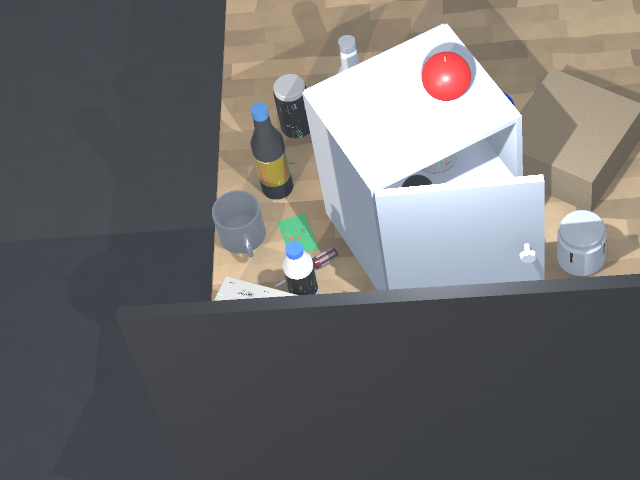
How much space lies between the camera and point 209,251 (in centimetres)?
356.7

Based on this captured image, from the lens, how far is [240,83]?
3.028m

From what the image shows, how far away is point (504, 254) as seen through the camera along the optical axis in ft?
8.341

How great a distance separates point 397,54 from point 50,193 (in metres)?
1.417

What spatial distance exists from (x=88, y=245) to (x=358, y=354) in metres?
1.615

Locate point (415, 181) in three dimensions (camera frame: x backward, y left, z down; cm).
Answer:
(-254.6, -16.0, -9.8)

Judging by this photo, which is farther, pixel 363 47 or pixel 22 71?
pixel 22 71

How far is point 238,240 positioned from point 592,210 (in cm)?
64.2

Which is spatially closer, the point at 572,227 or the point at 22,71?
the point at 572,227

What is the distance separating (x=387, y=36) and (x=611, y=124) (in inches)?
21.12

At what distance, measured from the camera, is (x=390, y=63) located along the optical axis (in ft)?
8.373

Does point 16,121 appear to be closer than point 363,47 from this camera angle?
No

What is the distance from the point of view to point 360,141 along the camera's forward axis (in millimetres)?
2466

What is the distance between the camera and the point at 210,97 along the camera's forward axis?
3.836m

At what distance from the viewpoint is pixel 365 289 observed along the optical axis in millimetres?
2717

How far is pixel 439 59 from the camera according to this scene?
244.8 cm

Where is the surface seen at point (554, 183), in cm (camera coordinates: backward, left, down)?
(-274.6, -42.3, -10.2)
